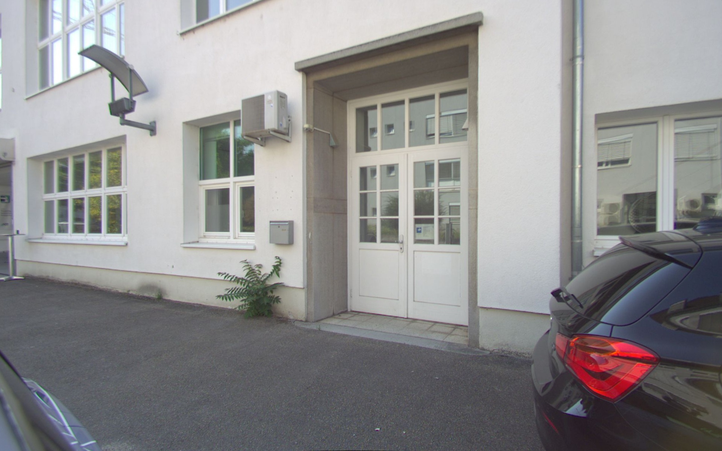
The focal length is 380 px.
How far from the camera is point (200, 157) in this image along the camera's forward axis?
22.6 ft

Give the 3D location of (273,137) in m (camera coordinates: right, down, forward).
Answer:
(-1.18, -1.23, 5.46)

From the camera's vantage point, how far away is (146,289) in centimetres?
721

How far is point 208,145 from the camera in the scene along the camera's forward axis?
23.3 feet

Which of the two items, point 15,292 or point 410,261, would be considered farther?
point 15,292

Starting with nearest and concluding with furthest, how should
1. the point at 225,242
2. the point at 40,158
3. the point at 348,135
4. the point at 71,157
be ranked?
1. the point at 348,135
2. the point at 225,242
3. the point at 71,157
4. the point at 40,158

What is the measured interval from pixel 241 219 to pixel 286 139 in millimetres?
1772

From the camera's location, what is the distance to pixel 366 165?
579cm

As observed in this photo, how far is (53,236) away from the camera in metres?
9.75

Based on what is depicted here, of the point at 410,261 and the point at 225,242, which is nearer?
the point at 410,261

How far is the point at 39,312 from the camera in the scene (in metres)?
6.05

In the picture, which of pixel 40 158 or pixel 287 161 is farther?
pixel 40 158

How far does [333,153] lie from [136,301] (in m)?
4.82

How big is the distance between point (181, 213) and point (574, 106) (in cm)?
600

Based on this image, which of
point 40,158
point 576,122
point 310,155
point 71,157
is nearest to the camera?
point 576,122

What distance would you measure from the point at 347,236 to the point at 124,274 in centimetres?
498

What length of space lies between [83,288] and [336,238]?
637 centimetres

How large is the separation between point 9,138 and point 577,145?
1365 cm

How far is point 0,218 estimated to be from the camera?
14.9 meters

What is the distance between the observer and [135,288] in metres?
7.42

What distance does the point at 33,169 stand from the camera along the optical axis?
9.96 meters

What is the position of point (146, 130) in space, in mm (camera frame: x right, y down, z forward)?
(-3949, -1725, 7105)

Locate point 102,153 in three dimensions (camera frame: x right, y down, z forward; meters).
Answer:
(-5.75, -1.57, 8.52)
